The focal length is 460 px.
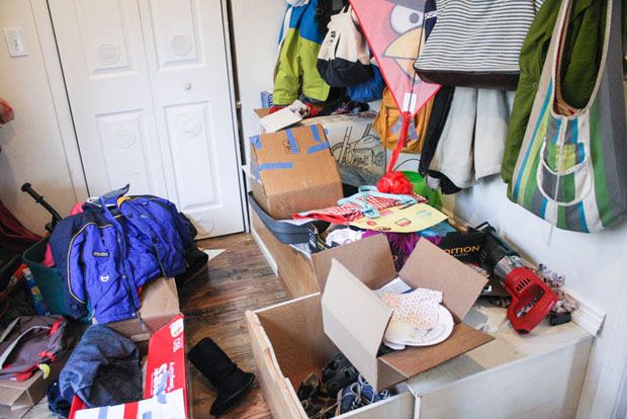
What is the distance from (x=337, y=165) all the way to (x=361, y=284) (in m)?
1.11

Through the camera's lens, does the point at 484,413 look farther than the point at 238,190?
No

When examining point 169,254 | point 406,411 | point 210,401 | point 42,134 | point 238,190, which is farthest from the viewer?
point 238,190

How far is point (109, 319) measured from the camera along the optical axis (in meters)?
1.70

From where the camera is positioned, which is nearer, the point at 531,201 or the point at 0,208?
the point at 531,201

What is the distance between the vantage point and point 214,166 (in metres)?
2.62

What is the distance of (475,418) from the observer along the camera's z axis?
3.85 ft

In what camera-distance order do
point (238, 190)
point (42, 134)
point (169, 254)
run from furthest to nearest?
point (238, 190)
point (42, 134)
point (169, 254)

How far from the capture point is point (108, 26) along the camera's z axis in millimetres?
2205

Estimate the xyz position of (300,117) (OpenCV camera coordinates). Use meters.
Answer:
(-0.06, -0.44, 2.20)

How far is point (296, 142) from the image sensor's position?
6.54 ft

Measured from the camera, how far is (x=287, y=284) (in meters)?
2.10

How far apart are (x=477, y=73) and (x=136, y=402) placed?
1.37 meters

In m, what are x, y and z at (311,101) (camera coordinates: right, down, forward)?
(-0.01, -0.55, 2.37)

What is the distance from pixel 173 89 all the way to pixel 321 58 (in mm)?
819

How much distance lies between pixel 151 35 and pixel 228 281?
1270 millimetres

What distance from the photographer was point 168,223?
1.97m

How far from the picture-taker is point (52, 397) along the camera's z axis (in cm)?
156

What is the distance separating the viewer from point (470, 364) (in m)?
1.15

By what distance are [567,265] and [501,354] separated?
33 centimetres

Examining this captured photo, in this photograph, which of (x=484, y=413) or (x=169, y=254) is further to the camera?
(x=169, y=254)

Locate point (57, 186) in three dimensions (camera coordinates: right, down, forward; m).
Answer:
(-1.32, -0.12, 2.38)

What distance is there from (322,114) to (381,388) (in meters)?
1.59
